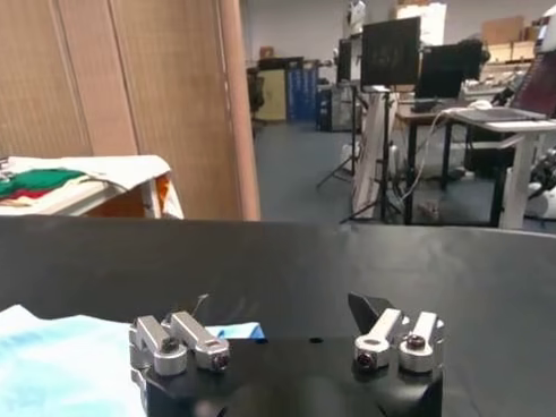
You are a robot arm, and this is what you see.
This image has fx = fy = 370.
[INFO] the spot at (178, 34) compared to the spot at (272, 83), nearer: The spot at (178, 34).
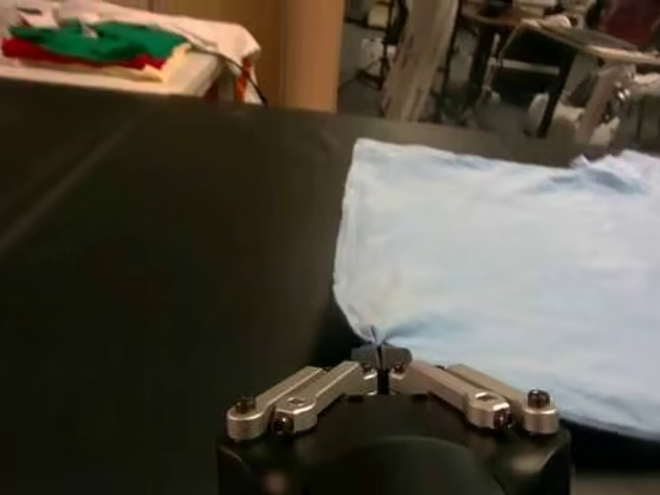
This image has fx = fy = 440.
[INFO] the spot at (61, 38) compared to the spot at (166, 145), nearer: The spot at (166, 145).
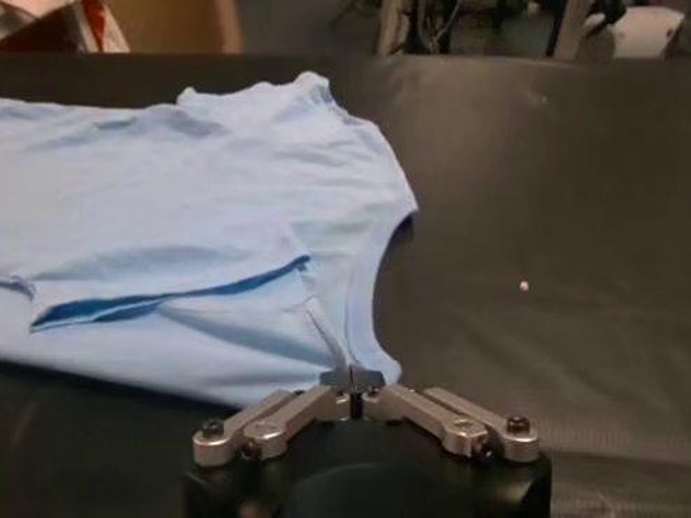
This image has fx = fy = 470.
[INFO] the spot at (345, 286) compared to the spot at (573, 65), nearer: The spot at (345, 286).
